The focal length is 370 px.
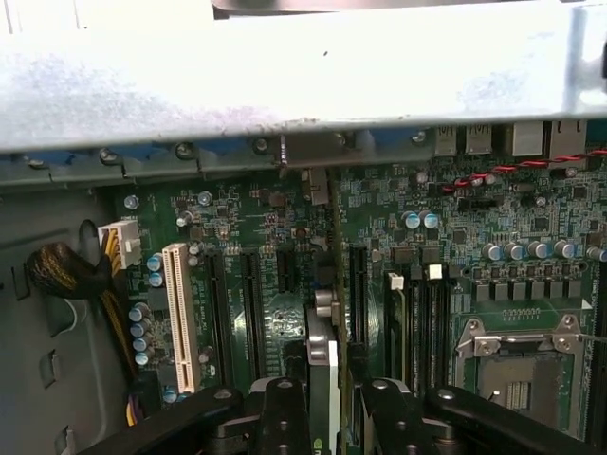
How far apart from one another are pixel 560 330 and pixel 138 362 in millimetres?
249

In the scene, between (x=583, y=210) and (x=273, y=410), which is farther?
(x=583, y=210)

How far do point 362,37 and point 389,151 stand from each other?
0.151 ft

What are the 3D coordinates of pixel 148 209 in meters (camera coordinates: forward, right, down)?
(0.209, -0.087, -0.013)

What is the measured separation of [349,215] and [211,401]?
136 mm

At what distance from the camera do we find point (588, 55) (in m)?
0.055

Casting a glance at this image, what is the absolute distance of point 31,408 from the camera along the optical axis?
5.98 inches

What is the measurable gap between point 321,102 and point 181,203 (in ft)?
0.551

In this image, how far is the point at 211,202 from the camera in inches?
8.21

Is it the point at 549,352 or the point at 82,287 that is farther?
the point at 549,352

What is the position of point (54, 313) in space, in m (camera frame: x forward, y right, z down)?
(0.167, -0.112, 0.037)

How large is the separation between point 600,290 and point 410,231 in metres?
0.118

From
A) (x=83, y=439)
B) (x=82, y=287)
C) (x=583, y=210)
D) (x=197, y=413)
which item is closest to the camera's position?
(x=197, y=413)

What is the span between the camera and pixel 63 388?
17.1cm

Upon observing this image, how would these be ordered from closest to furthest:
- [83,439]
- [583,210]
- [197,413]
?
[197,413]
[83,439]
[583,210]

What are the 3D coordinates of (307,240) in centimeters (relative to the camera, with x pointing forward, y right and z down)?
(21.2, 0.3, 0.5)

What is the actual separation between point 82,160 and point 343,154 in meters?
0.068

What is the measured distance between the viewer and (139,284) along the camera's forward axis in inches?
8.52

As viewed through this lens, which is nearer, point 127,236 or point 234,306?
point 127,236

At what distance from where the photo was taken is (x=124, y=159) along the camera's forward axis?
0.098 meters

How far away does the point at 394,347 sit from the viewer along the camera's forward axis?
0.218m

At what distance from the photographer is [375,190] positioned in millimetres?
207

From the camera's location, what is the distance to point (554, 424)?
228 mm
